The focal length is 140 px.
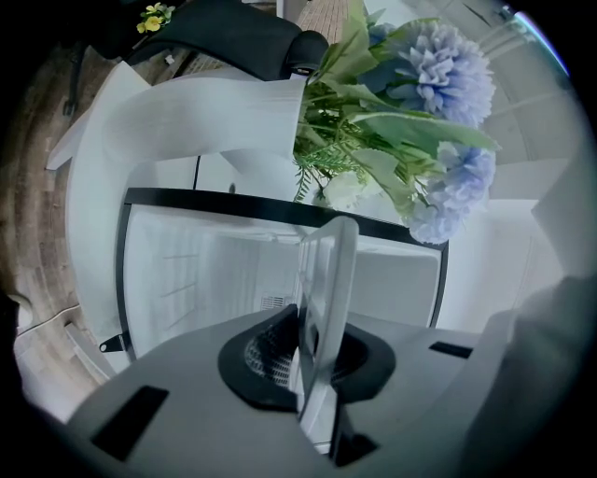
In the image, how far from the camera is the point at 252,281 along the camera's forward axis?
0.308 m

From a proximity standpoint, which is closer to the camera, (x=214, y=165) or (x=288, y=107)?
(x=288, y=107)

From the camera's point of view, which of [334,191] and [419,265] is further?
[419,265]

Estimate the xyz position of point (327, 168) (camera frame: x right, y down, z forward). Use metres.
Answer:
(0.027, -0.066, 0.124)

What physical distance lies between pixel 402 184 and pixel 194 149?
0.593ft

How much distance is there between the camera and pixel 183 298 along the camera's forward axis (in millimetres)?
219

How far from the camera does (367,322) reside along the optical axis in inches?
2.89

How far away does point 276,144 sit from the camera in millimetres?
106

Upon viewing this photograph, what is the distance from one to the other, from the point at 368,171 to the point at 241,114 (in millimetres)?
106

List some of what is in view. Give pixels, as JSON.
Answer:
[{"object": "shelf", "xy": [322, 309]}]

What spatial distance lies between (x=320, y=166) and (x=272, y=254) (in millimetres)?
229

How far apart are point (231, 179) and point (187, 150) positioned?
451mm

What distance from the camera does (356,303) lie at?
28.8 centimetres

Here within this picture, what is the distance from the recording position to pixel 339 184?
4.62 inches

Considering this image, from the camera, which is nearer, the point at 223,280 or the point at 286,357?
the point at 286,357

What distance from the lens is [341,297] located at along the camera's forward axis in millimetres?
53

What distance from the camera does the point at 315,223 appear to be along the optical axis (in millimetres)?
131

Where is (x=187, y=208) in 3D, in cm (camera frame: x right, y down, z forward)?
(-11.3, -2.9, 11.8)
